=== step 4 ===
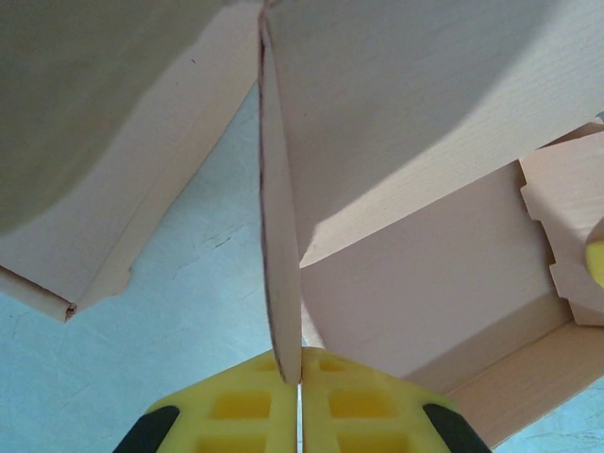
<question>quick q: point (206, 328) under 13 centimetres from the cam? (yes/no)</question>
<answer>no</answer>
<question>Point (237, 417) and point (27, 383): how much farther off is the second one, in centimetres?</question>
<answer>9.1 centimetres</answer>
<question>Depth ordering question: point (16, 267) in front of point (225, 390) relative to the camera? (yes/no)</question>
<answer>no</answer>
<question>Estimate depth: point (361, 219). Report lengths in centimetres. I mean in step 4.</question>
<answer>11.4 centimetres</answer>
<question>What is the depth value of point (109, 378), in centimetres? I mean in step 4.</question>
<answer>16.7 centimetres</answer>
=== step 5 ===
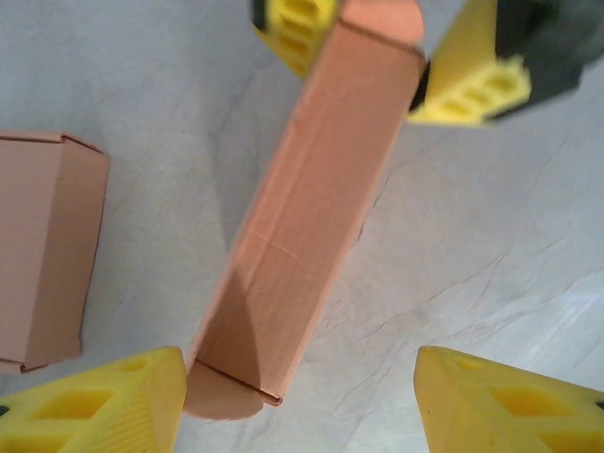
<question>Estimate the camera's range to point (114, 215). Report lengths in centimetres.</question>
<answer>27.2 centimetres</answer>
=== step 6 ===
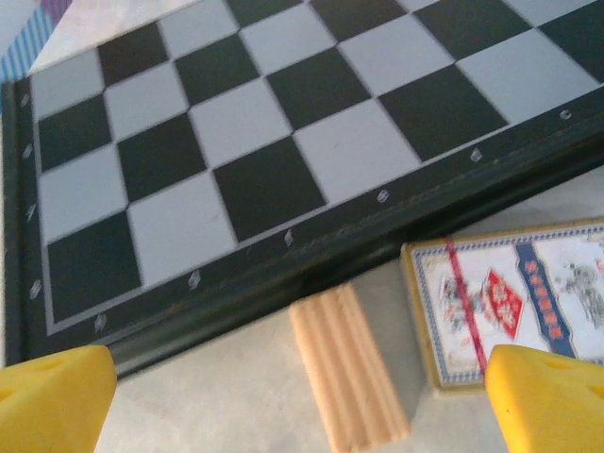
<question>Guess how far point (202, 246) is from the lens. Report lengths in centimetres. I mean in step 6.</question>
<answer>14.7 centimetres</answer>
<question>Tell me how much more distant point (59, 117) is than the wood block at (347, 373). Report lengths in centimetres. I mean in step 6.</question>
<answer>5.2 centimetres</answer>
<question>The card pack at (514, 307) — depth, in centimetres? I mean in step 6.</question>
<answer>13.8 centimetres</answer>
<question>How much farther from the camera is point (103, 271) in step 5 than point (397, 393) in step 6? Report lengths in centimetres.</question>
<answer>13.2 centimetres</answer>
